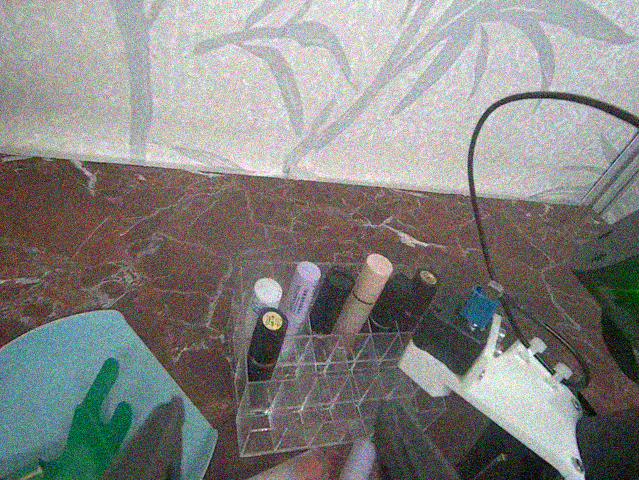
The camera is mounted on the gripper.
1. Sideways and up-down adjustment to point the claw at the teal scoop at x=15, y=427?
15.9 cm left / 13.1 cm down
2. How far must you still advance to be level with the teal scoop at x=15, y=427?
approximately 8.9 cm
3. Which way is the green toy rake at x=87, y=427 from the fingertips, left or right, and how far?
11.6 cm left
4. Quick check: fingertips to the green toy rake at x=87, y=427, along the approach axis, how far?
approximately 8.9 cm
